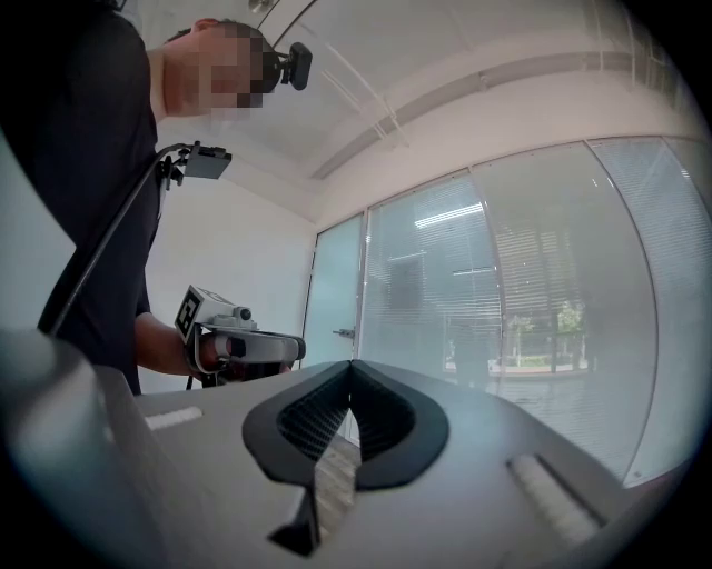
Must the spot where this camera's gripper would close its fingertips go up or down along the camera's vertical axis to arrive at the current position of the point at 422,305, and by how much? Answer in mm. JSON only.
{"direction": "down", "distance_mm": 114}

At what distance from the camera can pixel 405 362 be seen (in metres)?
1.04

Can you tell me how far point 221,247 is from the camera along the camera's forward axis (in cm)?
144.0

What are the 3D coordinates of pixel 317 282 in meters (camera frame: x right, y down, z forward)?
(-0.409, 0.032, 1.919)

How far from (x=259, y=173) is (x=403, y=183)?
1.79 metres

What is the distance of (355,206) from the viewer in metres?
1.77

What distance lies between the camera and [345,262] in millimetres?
1654

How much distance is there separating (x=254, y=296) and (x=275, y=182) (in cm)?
149.6

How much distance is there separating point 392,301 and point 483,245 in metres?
0.72

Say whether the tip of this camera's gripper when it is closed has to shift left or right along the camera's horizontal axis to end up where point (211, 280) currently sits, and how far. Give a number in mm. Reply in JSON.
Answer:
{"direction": "left", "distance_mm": 1352}

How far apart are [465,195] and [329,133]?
1.75 meters

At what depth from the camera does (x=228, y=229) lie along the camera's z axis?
4.930 feet

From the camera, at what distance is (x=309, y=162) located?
206.1 cm

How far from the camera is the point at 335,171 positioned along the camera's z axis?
2326 millimetres

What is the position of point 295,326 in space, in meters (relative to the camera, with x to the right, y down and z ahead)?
(-0.664, 0.533, 1.845)

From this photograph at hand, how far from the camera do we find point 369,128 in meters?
1.55

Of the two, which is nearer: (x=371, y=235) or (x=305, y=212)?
(x=371, y=235)

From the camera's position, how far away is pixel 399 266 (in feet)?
4.12

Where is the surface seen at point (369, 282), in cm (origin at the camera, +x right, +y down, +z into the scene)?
(14.4, 2.3, 141.4)

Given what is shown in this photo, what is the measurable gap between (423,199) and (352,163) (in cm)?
142.6

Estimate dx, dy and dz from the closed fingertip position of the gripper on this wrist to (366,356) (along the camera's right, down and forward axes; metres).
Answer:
(0.114, 0.547, 1.144)

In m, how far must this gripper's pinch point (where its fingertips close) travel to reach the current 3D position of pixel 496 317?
1.01

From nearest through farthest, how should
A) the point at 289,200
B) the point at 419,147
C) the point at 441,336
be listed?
the point at 441,336 < the point at 419,147 < the point at 289,200

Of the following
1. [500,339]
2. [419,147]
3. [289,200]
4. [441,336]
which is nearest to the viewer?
[500,339]

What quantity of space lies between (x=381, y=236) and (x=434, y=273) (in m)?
0.61

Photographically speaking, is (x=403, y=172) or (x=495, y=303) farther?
(x=403, y=172)

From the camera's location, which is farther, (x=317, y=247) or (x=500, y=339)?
(x=317, y=247)
